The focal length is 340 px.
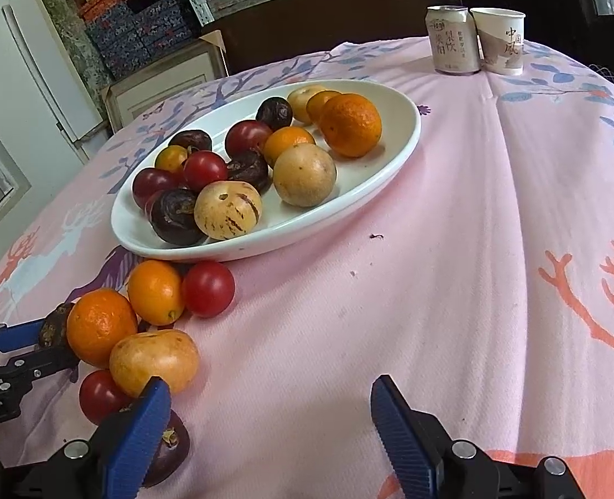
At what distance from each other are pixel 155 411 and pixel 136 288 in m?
0.100

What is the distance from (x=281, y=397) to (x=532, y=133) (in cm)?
27.1

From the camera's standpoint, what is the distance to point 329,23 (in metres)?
1.014

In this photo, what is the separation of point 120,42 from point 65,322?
64.18 inches

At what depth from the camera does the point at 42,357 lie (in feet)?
0.523

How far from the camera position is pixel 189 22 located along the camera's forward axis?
1.149 meters

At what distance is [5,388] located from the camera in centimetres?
11.6

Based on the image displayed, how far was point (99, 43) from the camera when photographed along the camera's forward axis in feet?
4.022

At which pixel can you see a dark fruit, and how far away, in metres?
[170, 454], 0.116 metres

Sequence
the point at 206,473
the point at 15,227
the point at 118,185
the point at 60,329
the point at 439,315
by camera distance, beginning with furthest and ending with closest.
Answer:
the point at 15,227, the point at 118,185, the point at 60,329, the point at 439,315, the point at 206,473

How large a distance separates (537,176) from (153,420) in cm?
24.9

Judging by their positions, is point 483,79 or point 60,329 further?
point 483,79

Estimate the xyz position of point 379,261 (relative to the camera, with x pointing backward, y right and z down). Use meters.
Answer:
(-0.179, 0.038, 0.006)

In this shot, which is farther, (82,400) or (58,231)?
(58,231)

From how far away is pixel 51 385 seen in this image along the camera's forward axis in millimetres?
175

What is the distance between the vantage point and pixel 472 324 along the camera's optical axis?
134 millimetres

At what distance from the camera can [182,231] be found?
0.211 m

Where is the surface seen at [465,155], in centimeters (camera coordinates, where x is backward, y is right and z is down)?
(-23.0, 11.8, -7.2)
